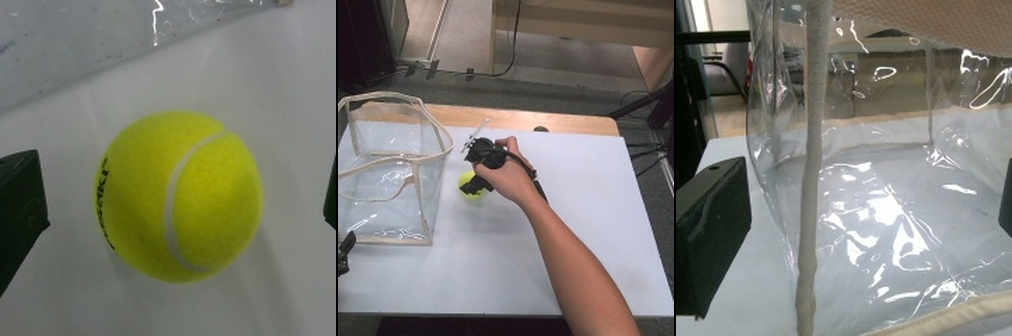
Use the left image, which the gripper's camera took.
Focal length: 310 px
<question>is the ball at x=179, y=195 more distant from the lens than the surface at x=42, y=274</question>
<answer>No.</answer>
<question>Which one is less deep in the scene, the surface at x=268, y=205 or the surface at x=210, y=223?</question>
<answer>The surface at x=210, y=223.</answer>
<question>Depth estimate for the surface at x=231, y=286, please.</question>
<answer>Approx. 15.2 cm.</answer>
<question>how far between the surface at x=210, y=223 and the ball at x=179, y=195</question>
<answer>Approx. 1.3 cm.</answer>
<question>I need to know if the surface at x=167, y=34 is closer than 30 cm to the camera.</question>
<answer>Yes.</answer>
<question>So how far away from us is the surface at x=304, y=118 in this picture?</question>
<answer>Approx. 16.3 cm.</answer>
